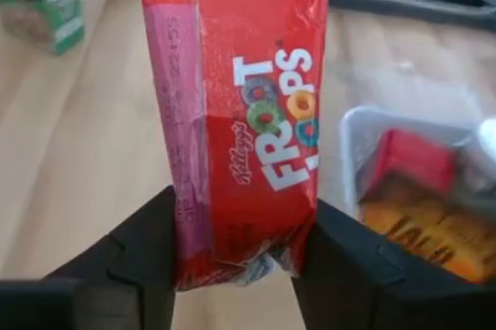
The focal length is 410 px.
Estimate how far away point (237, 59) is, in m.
0.082
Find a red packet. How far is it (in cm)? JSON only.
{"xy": [234, 31], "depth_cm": 8.2}
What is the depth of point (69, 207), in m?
0.300
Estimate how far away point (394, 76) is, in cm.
45.3
